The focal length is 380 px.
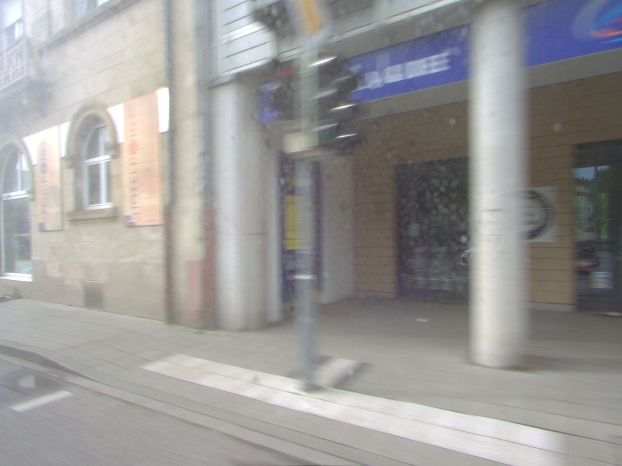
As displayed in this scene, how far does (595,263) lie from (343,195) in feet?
16.9

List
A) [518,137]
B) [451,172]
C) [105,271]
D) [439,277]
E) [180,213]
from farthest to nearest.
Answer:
[451,172] > [439,277] > [105,271] > [180,213] > [518,137]

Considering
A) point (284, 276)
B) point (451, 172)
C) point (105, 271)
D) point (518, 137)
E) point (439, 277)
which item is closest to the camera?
point (518, 137)

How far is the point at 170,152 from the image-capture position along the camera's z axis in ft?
20.6

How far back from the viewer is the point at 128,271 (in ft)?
23.5

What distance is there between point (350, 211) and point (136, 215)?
468 cm

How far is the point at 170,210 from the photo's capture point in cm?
639

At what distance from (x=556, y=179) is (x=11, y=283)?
42.1 ft

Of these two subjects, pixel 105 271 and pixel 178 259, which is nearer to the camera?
pixel 178 259

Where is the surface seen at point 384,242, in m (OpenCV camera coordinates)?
(1.70, 0.22, 8.84)

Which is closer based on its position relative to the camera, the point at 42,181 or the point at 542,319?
the point at 542,319

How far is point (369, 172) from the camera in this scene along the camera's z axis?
904cm

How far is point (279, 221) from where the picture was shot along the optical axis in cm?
690

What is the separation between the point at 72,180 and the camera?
826 centimetres

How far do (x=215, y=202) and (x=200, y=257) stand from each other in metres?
0.89

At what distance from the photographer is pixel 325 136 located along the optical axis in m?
3.26

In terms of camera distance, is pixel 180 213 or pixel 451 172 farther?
pixel 451 172

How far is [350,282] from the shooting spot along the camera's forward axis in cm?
909

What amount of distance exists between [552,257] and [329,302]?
14.6 feet

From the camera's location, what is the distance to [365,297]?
29.5 feet

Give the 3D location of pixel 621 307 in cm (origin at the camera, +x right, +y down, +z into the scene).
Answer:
(558, 129, 680)

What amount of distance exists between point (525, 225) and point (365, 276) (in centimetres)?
517

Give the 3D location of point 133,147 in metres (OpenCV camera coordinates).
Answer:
(-3.22, -1.49, 6.97)
